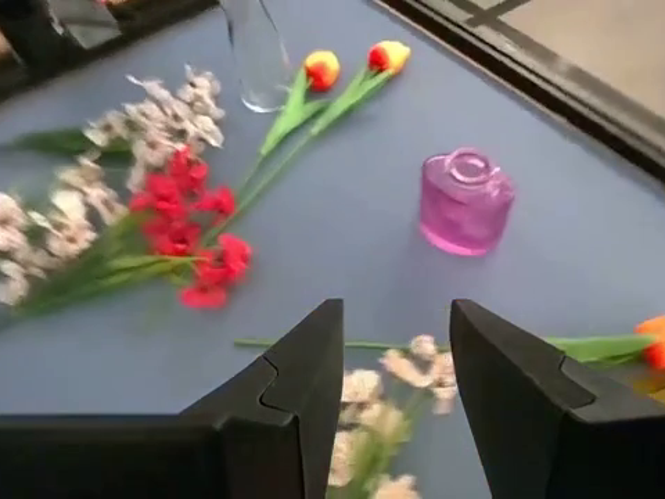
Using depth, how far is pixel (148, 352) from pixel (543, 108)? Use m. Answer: 0.416 m
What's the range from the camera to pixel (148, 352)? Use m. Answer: 0.344 m
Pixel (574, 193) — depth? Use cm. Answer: 37.4 cm
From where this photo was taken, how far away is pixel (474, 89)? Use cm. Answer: 45.3 cm
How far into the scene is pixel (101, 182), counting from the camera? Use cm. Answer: 43.7 cm
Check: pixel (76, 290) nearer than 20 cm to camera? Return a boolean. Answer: False
